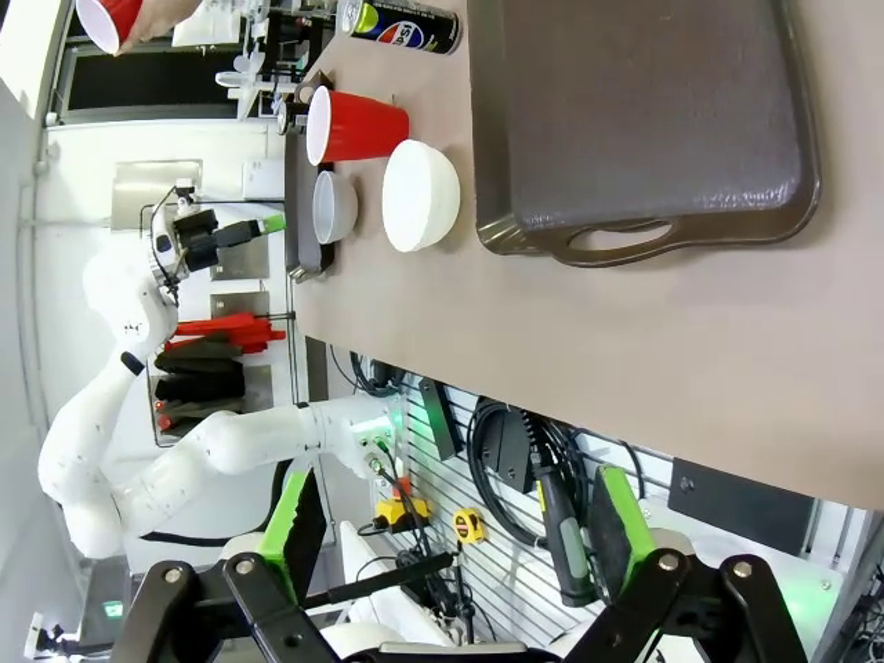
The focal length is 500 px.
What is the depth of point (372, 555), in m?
1.085
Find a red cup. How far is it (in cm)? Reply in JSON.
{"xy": [351, 127], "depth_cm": 52.5}
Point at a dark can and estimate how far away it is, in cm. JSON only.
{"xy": [401, 24], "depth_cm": 42.4}
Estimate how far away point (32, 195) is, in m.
2.859
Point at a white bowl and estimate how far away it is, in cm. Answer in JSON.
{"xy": [421, 185], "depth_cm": 45.6}
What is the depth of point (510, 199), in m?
0.413
